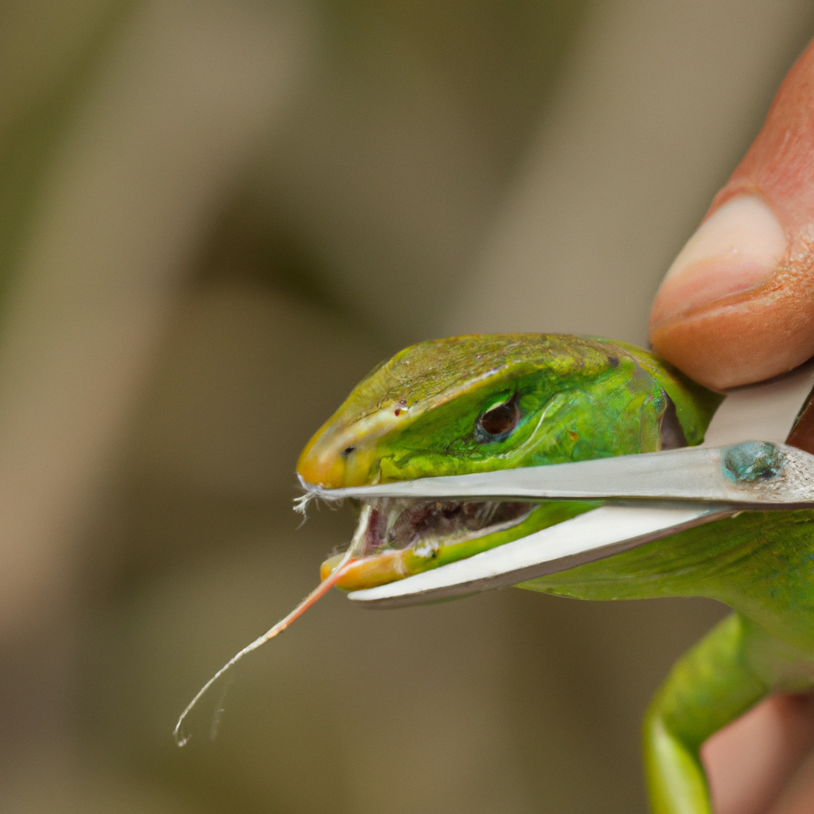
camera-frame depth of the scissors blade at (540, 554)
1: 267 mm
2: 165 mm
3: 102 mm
3
